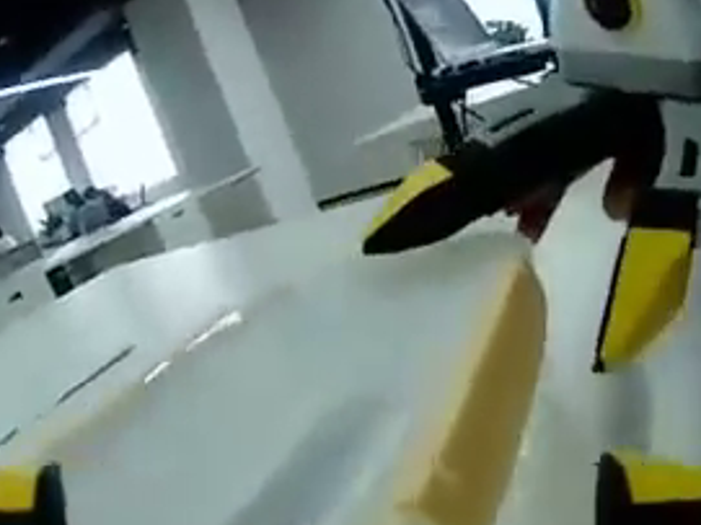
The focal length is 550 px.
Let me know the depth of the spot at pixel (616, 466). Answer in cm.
9.6
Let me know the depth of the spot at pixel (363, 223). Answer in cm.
70.8
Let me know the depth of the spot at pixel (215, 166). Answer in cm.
446.8
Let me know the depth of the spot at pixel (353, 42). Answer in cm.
490.5
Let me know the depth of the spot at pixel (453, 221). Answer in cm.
24.7
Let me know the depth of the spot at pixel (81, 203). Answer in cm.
482.8
